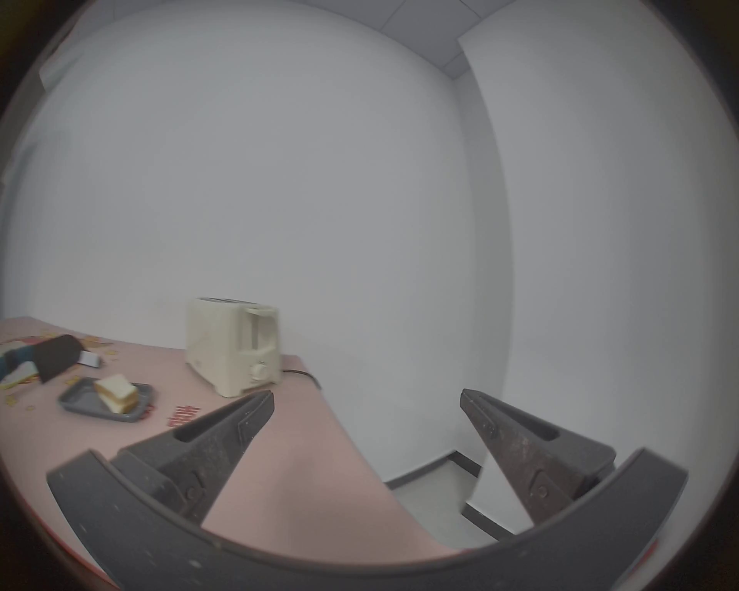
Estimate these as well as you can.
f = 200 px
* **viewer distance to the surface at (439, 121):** 765 millimeters
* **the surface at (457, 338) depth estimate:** 634 millimeters
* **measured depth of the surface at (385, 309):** 648 millimeters
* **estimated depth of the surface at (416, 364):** 616 millimeters
